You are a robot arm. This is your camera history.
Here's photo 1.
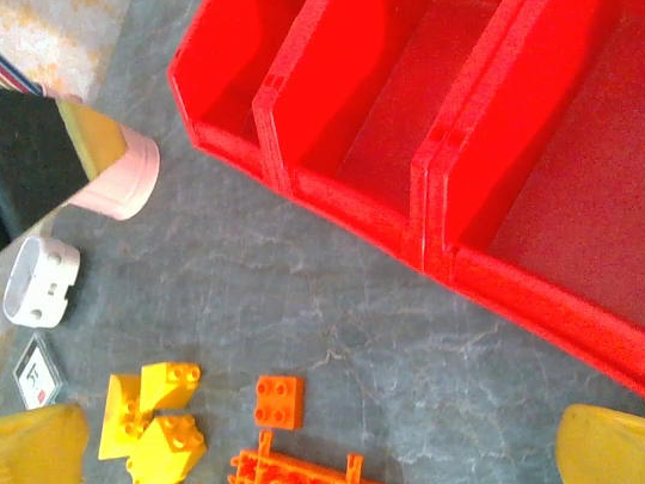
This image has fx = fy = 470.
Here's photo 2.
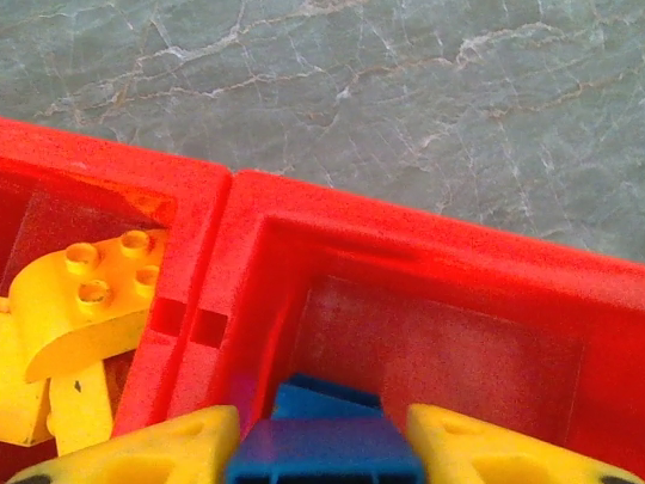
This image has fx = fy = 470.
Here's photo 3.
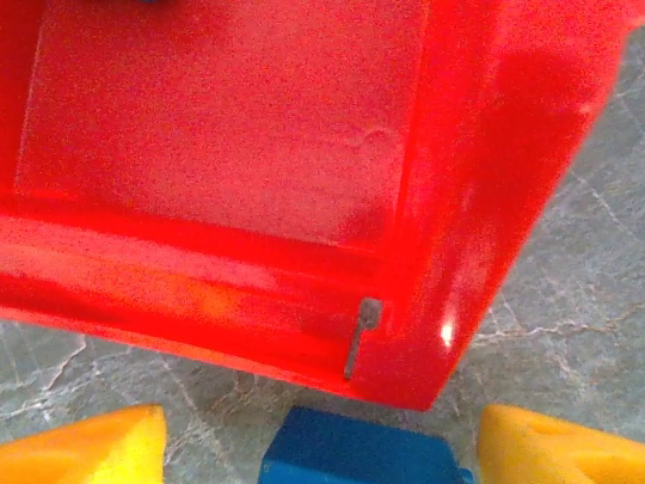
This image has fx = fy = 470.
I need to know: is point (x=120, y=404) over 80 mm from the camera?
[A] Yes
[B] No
A

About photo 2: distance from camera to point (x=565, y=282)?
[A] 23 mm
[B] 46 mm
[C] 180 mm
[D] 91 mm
D

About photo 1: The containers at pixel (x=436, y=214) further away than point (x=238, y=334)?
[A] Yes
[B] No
B

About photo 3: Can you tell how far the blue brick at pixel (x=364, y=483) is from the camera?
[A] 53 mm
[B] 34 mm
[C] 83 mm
C

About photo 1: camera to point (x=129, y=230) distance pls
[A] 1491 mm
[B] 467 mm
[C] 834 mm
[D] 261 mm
B

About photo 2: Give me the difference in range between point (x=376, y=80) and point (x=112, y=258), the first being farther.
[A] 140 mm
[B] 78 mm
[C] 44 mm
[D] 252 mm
C

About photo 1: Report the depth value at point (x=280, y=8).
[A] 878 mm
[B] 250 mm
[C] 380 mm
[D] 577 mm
C

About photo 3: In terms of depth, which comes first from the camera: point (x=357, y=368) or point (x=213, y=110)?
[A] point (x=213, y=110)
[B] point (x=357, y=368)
B

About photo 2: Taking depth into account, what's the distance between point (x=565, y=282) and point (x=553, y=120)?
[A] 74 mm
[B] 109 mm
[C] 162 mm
B

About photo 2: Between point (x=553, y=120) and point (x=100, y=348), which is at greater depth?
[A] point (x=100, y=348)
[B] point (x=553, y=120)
B

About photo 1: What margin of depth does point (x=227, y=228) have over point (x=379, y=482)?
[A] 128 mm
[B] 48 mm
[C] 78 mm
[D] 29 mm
A

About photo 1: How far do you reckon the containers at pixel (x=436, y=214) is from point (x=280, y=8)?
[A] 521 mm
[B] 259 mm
B

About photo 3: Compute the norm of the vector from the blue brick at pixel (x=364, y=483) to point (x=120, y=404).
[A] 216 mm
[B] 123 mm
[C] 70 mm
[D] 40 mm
C

